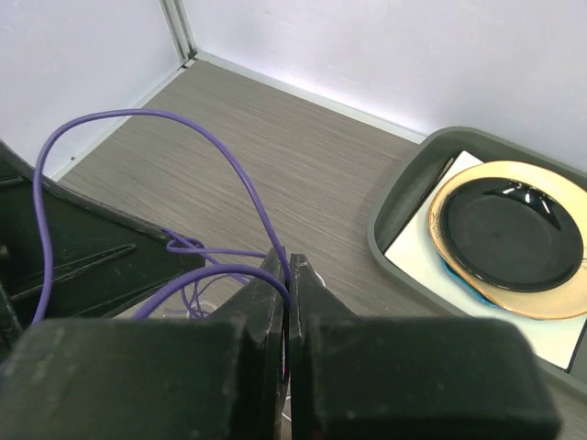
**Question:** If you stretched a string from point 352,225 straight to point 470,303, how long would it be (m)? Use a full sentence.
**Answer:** The distance from point 352,225 to point 470,303 is 0.173 m.

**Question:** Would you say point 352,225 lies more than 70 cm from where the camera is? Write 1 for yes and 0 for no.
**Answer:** 0

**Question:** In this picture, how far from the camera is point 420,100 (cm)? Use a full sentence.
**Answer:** From the lens, point 420,100 is about 54.0 cm away.

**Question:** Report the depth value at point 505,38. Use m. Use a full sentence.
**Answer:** Looking through the camera, point 505,38 is about 0.415 m away.

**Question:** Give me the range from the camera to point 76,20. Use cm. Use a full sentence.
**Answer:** Measured from the camera, point 76,20 is 54.0 cm away.

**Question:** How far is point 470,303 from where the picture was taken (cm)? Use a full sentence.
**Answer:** Measured from the camera, point 470,303 is 39.2 cm away.

